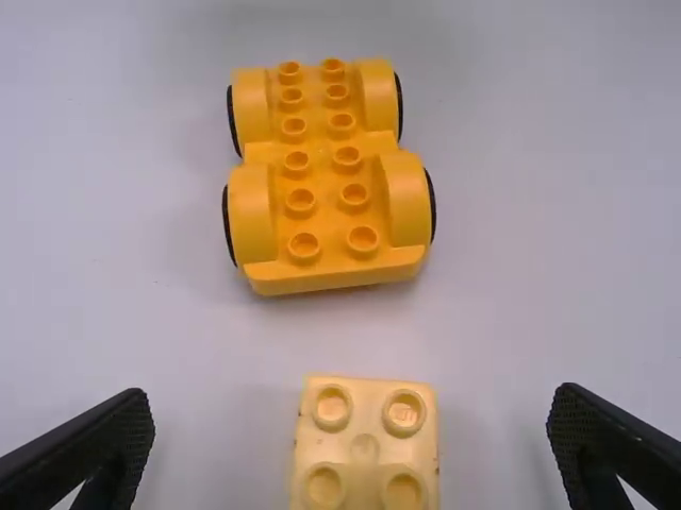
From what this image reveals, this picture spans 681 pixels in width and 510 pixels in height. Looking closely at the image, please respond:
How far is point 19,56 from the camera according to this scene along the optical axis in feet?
0.645

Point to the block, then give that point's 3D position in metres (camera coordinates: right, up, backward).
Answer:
[365, 452], at (0.003, -0.041, -0.088)

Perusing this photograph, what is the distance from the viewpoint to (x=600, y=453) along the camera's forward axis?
0.250ft

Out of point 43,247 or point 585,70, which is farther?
point 585,70

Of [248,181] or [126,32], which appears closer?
[248,181]

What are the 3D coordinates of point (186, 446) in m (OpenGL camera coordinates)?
(-0.043, -0.049, -0.108)

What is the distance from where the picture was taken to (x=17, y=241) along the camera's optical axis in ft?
0.463

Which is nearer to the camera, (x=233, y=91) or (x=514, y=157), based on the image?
(x=233, y=91)

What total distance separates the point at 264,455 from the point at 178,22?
214mm

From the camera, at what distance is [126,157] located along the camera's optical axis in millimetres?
162

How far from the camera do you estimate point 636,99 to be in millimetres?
182

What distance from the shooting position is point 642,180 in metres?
0.157

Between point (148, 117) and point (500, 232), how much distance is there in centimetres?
15.0

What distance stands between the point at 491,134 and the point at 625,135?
0.056 metres

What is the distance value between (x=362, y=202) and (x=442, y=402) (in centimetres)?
6.0

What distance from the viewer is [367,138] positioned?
13.9 centimetres

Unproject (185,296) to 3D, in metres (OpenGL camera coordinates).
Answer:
(-0.052, -0.012, -0.130)

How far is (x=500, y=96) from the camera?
183 mm
